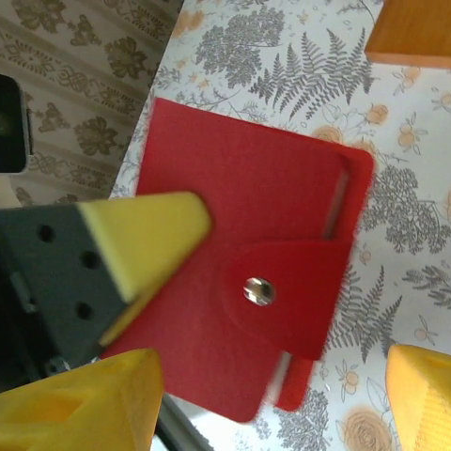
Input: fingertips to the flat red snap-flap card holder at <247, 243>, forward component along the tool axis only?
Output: 46 mm.
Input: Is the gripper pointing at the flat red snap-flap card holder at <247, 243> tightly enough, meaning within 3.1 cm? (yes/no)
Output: Yes.
